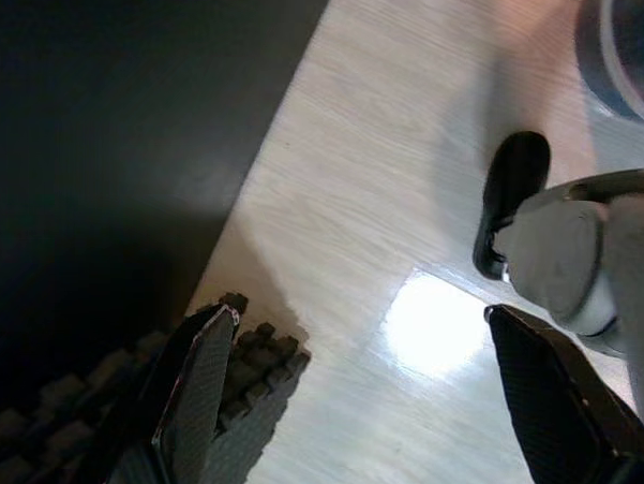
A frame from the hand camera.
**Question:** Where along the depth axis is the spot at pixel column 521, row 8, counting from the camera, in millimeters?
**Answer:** 522 mm

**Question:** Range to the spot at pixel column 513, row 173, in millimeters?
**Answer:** 511 mm

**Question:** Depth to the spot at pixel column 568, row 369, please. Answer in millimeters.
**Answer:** 79 mm

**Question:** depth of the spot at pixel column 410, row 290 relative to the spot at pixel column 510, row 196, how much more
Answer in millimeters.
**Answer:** 92 mm

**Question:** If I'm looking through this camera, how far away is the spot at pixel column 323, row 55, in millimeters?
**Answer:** 572 mm

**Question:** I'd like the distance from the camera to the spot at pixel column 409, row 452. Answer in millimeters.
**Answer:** 655 mm

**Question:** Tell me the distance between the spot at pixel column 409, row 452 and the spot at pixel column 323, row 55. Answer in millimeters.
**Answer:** 583 mm

